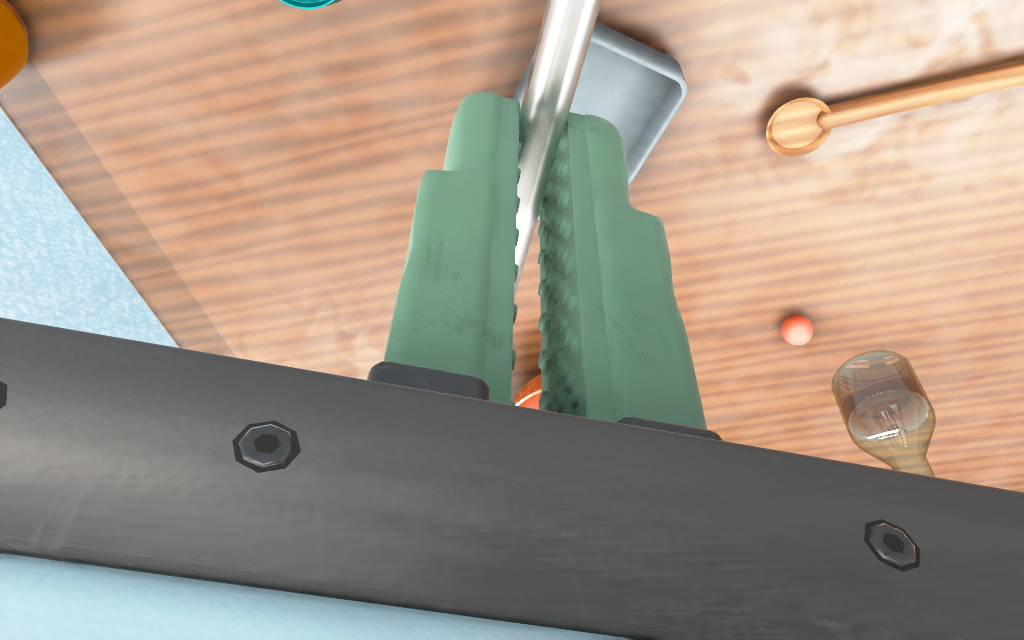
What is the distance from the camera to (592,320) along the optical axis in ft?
0.331

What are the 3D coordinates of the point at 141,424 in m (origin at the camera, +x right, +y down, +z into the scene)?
(-0.027, 0.008, 0.059)

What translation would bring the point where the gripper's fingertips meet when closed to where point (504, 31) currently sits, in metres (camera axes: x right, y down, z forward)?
(-0.007, -0.122, 0.281)

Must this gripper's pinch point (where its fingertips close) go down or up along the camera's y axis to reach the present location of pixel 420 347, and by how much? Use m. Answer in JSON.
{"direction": "down", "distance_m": 0.034}

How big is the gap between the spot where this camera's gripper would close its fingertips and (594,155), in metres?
0.021

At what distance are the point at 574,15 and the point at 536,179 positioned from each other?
30 mm

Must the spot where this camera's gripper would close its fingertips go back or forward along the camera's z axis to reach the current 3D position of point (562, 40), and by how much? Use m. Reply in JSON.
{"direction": "back", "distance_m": 0.022}

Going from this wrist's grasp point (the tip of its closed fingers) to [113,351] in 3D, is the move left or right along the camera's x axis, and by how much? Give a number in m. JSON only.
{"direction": "left", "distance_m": 0.034}

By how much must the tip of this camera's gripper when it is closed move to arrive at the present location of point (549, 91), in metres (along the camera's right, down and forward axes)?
(0.003, -0.007, -0.016)

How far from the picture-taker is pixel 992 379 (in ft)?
1.929

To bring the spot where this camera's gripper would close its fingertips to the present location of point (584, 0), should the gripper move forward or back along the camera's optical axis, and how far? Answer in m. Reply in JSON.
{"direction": "back", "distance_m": 0.026}

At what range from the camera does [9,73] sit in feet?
1.372

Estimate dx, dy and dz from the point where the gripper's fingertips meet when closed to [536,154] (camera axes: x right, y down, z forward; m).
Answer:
(0.001, 0.002, -0.009)

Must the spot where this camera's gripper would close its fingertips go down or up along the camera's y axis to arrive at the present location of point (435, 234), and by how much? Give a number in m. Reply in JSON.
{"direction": "down", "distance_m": 0.020}

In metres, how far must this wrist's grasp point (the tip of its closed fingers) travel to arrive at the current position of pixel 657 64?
0.291

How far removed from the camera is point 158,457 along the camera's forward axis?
0.057 meters

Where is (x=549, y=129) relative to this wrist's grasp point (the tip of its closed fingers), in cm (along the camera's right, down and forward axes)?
(0.3, -0.2, -1.2)

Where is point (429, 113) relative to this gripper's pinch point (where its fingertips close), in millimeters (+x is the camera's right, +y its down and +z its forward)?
(-50, -87, 313)
